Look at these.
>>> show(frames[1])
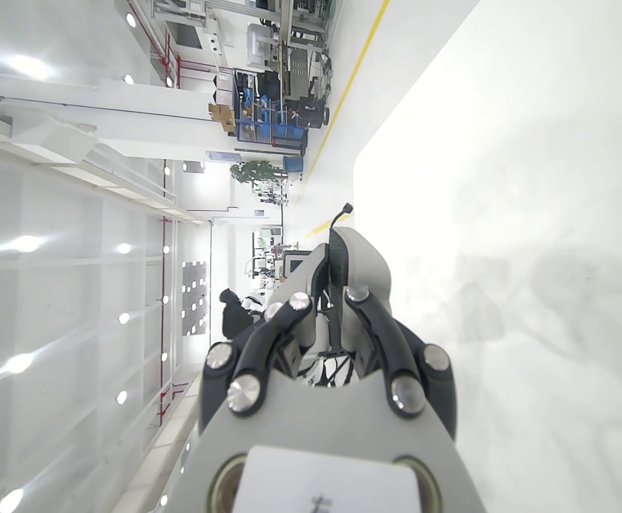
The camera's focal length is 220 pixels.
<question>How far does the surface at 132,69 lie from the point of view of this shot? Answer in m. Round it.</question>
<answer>4.7 m</answer>
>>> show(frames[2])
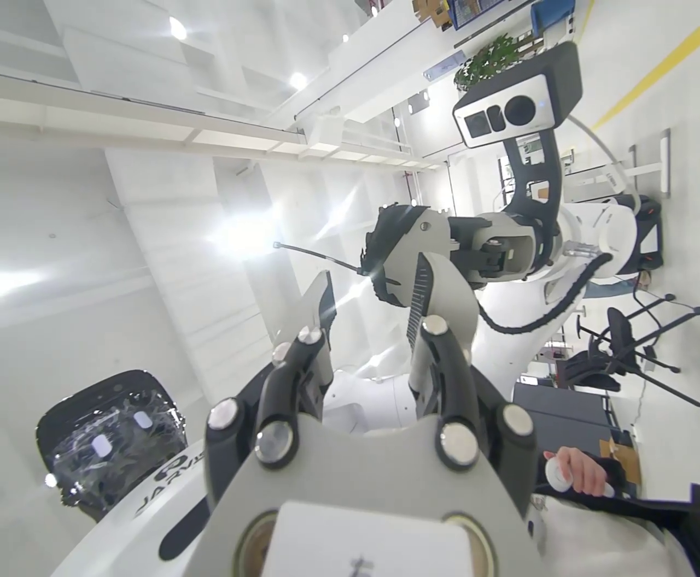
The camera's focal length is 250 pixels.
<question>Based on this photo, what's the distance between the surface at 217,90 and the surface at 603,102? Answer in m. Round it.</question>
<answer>5.4 m</answer>
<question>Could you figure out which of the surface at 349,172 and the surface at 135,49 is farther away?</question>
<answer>the surface at 349,172</answer>
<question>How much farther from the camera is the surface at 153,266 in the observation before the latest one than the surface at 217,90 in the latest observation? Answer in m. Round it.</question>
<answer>1.8 m</answer>
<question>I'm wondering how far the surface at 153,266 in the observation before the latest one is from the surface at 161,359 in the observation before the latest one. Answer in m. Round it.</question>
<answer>2.5 m</answer>
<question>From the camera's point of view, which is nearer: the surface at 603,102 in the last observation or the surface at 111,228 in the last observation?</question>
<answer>the surface at 603,102 in the last observation</answer>
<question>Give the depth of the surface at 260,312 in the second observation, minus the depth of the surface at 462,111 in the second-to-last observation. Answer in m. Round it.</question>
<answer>4.3 m</answer>
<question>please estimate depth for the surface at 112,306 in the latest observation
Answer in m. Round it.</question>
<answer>3.6 m</answer>
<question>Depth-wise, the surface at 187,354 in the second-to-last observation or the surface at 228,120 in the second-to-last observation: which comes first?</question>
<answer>the surface at 228,120 in the second-to-last observation</answer>
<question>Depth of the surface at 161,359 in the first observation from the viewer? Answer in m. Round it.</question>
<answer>5.8 m</answer>
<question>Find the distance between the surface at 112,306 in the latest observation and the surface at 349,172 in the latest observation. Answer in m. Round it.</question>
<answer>5.0 m</answer>
